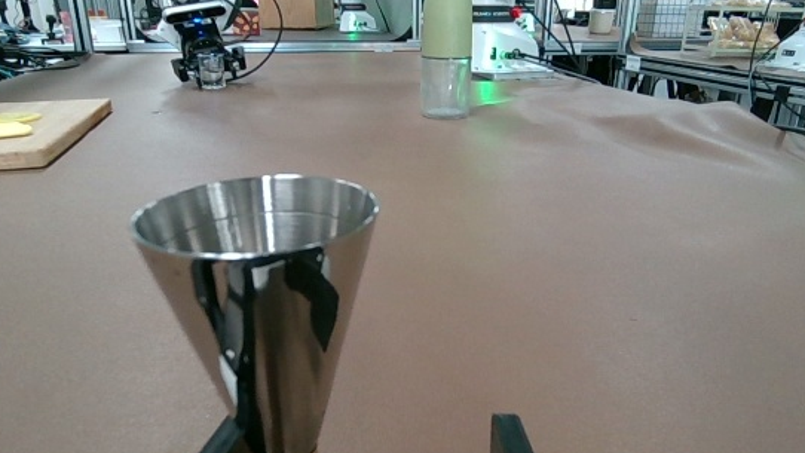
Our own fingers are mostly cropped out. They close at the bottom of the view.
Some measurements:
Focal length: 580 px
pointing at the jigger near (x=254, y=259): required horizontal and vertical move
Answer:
left 1.6cm; up 6.1cm
